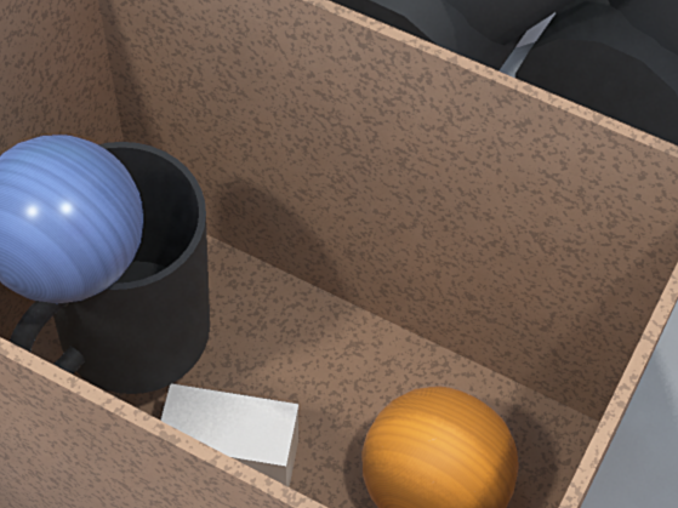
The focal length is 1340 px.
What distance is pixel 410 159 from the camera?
599mm

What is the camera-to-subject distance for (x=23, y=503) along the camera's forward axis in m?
0.601

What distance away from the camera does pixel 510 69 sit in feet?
2.705

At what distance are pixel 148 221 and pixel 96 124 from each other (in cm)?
6.7

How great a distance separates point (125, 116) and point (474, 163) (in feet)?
0.681

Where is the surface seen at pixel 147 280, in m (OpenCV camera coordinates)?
(-0.080, 0.011, 0.560)

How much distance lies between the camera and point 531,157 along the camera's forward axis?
55.6 cm

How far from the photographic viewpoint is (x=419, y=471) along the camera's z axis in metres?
0.602

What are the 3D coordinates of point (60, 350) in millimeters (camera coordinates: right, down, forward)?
(-147, 51, 706)

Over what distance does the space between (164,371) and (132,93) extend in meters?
0.143

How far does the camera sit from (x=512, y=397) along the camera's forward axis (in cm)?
69.8

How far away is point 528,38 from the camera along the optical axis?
2.710ft

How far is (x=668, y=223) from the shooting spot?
54.5cm

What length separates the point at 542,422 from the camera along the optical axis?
691 millimetres

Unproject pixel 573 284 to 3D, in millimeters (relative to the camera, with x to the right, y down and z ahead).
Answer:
(106, 14, 611)
